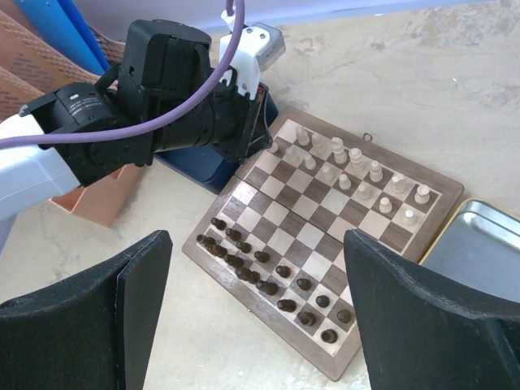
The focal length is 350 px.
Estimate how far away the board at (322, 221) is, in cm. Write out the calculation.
Actual size ≈ 28.7 cm
Endpoints: (258, 317), (374, 145)
Size in pixels = √((374 − 258)² + (317 − 145)²) = 207 px
Depth = focal length × actual size / size in pixels = 350 × 28.7 / 207 = 48.5 cm
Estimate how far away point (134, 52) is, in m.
0.302
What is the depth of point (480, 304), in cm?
7.1
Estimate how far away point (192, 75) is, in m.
0.325
